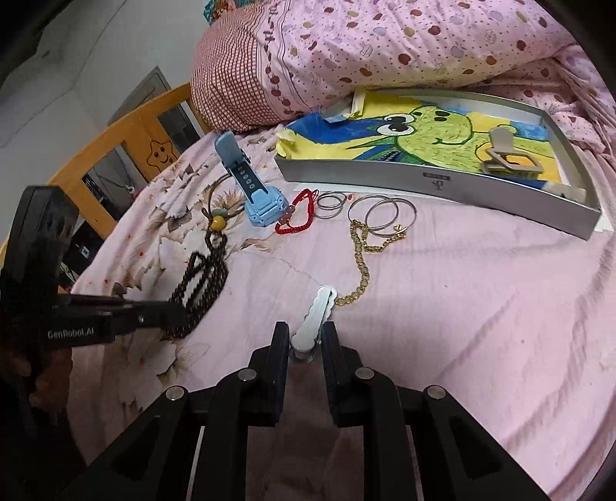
[request] Depth reading at the spot at (x=225, y=135) (cm)? Tell me briefly.
[reply] I'd estimate 16.2 centimetres.
[request] Depth reading at the spot at (x=175, y=153) (cm)? Tell me briefly.
[reply] I'd estimate 50.9 centimetres.
[request] Depth reading at the spot at (x=340, y=316) (cm)? Tell me briefly.
[reply] I'd estimate 14.2 centimetres.
